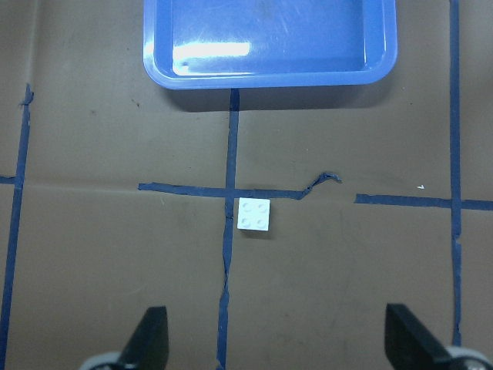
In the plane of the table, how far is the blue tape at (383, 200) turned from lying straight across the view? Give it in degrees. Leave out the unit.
4
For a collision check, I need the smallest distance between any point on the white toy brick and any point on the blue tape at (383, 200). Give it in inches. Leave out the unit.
3.6
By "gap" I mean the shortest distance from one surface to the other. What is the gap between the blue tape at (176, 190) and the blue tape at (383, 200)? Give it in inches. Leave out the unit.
0.9
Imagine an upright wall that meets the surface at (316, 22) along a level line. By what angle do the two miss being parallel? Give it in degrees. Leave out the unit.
90
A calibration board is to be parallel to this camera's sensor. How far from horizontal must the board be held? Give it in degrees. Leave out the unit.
6
